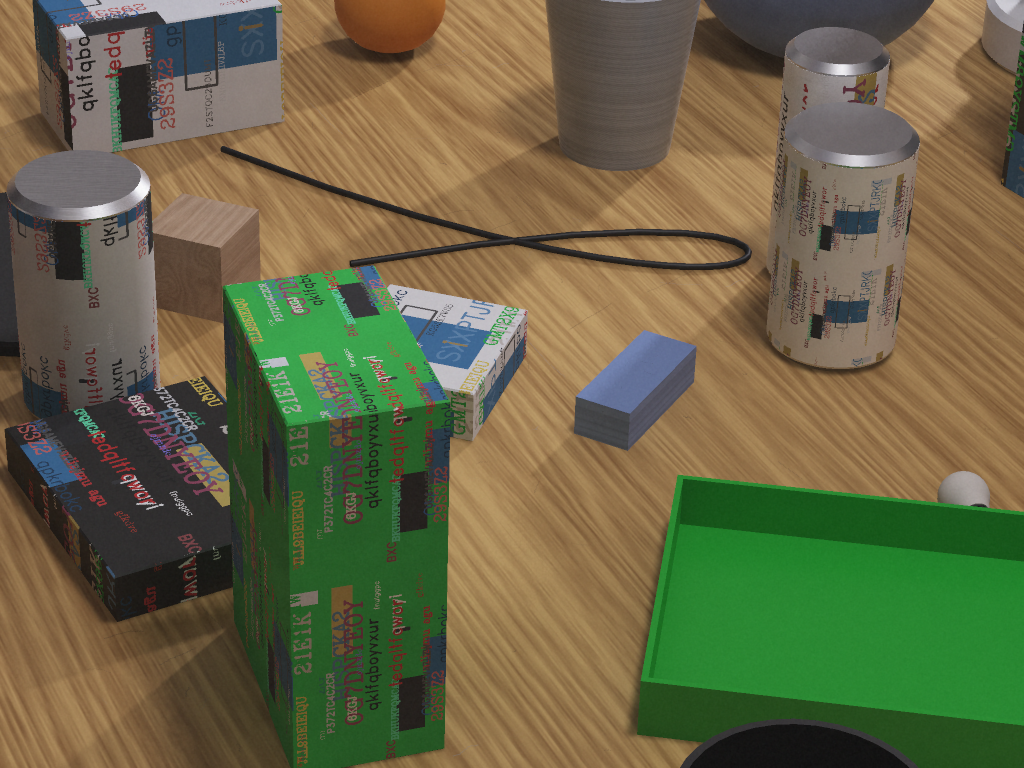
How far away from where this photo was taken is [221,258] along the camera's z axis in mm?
1349

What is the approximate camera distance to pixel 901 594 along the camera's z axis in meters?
1.181

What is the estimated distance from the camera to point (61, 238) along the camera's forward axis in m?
1.218

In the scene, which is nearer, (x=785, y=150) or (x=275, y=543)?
(x=275, y=543)

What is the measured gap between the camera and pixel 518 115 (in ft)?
5.185

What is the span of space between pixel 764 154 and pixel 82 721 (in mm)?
616

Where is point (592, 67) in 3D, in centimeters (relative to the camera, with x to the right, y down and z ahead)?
(4.5, -17.6, 148.4)

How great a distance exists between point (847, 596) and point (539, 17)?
62.9 centimetres

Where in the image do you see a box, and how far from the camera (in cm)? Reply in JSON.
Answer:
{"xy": [338, 515], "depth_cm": 101.0}

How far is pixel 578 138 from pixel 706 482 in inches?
14.35

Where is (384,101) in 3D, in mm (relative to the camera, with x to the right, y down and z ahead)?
(-76, -168, 1591)

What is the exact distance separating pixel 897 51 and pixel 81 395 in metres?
0.640

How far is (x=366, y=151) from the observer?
1.536 m

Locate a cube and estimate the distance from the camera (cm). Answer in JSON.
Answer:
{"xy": [203, 254], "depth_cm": 135.1}

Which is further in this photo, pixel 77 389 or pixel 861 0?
pixel 861 0

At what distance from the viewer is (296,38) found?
166.3cm

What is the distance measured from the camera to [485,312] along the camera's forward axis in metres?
1.331

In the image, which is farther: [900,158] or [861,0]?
[861,0]

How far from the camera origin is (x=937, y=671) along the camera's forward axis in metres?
1.135
